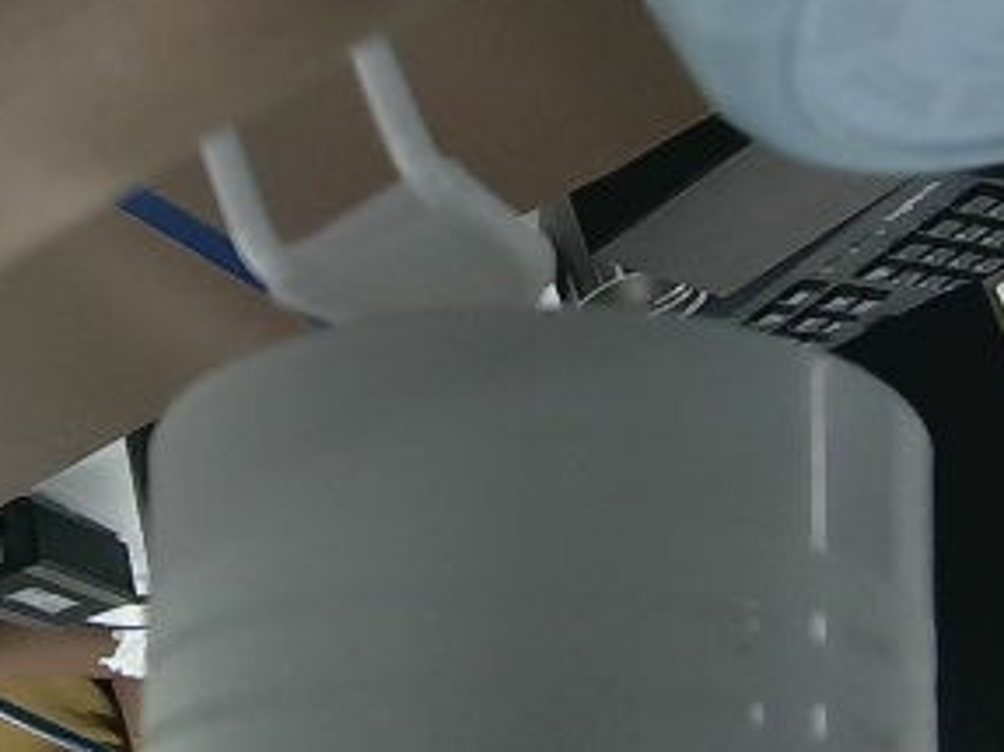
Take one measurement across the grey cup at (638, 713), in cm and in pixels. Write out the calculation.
Real size ≈ 5.9 cm
Edge pixels: (148, 713), (935, 713)
Apparent size = 935 - 148 = 787 px
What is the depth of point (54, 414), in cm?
49.1
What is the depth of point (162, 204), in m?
0.405
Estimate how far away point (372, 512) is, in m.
0.111
